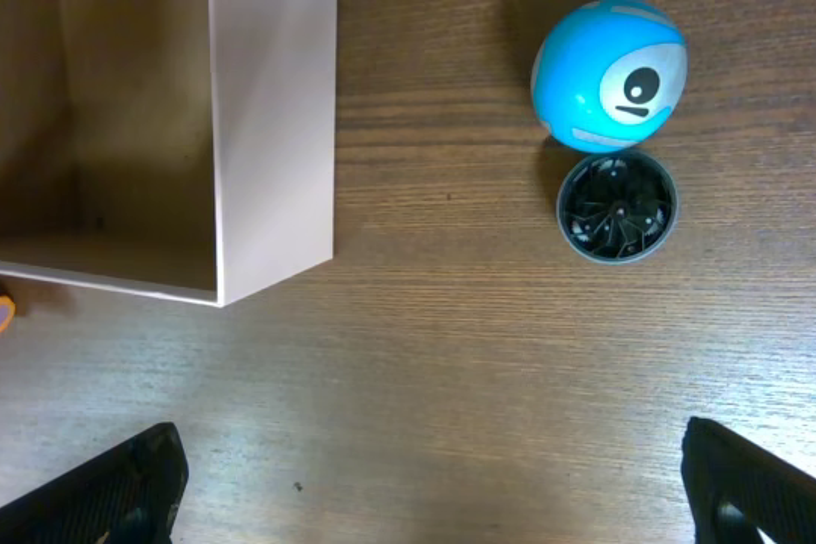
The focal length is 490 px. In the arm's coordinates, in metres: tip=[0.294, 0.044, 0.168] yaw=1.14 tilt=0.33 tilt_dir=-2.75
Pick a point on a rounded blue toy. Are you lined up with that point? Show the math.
Rounded blue toy: at (611, 61)
Where the gripper would land: (503, 268)
Offset right in the picture ≈ 0.041 m
Offset up in the picture ≈ 0.092 m
Picture right, in the arm's axes = (cos(yaw), sin(yaw)) = (cos(1.14), sin(1.14)) = (0.418, 0.909)
Picture up, in the arm's axes = (-sin(yaw), cos(yaw)) = (-0.909, 0.418)
Move = offset right · picture right + offset up · picture up = 0.041 · (0.418, 0.909) + 0.092 · (-0.909, 0.418) = (-0.066, 0.076) m
Target = tip + move = (0.294, 0.044) + (-0.066, 0.076) = (0.228, 0.120) m
Length of the move = √((-0.066)² + 0.076²) = 0.101 m
Lined up (within 0.02 m)? 0.101 ≥ 0.02, so no
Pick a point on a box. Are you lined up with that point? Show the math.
Box: at (138, 123)
Where the gripper would land: (503, 268)
Offset right in the picture ≈ -0.229 m
Offset up in the picture ≈ 0.082 m
Picture right, in the arm's axes = (cos(yaw), sin(yaw)) = (cos(1.14), sin(1.14)) = (0.418, 0.909)
Picture up, in the arm's axes = (-sin(yaw), cos(yaw)) = (-0.909, 0.418)
Move = offset right · picture right + offset up · picture up = -0.229 · (0.418, 0.909) + 0.082 · (-0.909, 0.418) = (-0.170, -0.174) m
Target = tip + move = (0.294, 0.044) + (-0.170, -0.174) = (0.124, -0.130) m
Length of the move = √((-0.170)² + (-0.174)²) = 0.243 m
Lined up (within 0.02 m)? 0.243 ≥ 0.02, so no
